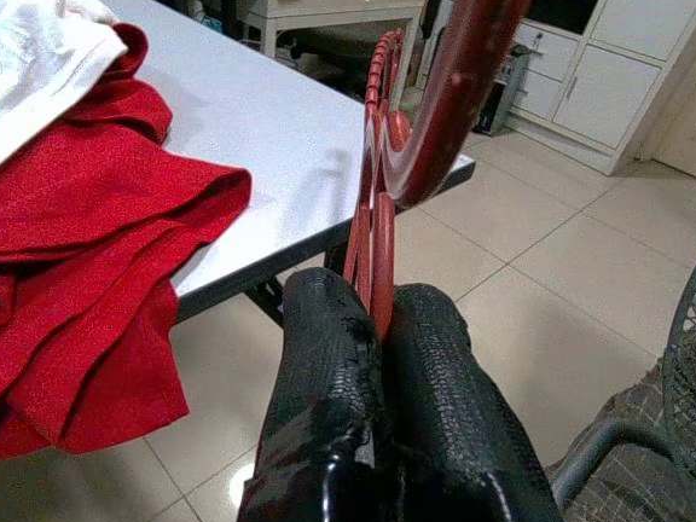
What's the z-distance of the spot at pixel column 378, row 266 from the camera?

That's 82 mm.

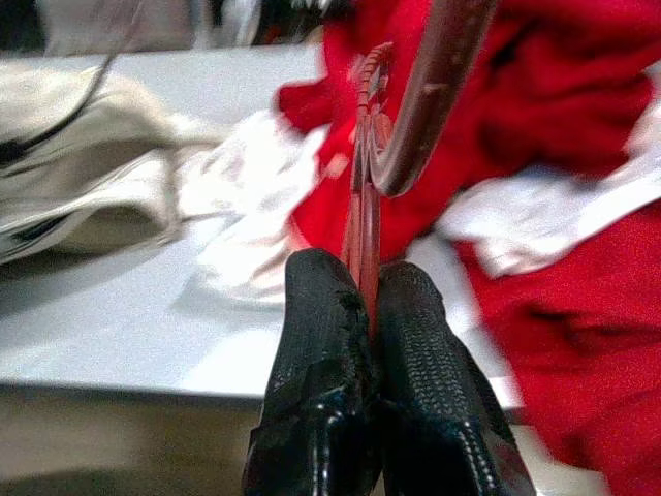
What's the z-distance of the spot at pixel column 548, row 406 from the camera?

That's 196 mm.

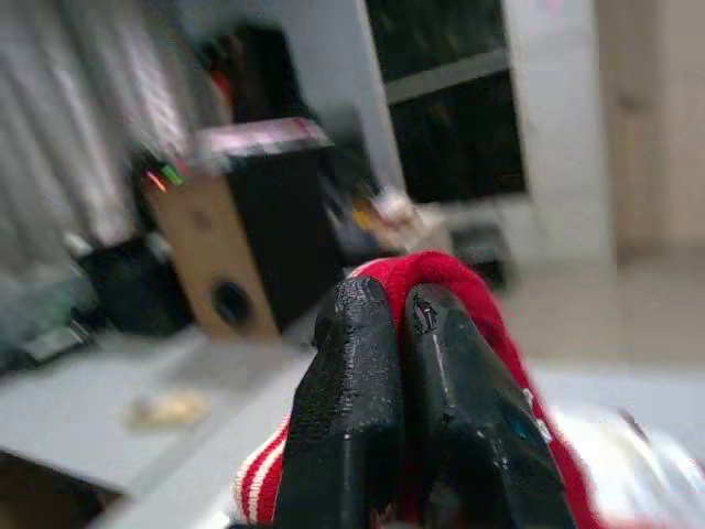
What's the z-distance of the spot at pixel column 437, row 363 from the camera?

That's 64 mm.

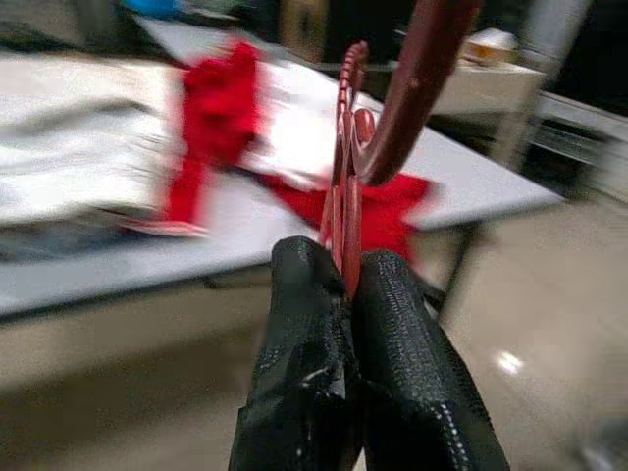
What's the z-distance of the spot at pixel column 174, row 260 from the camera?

That's 307 mm.

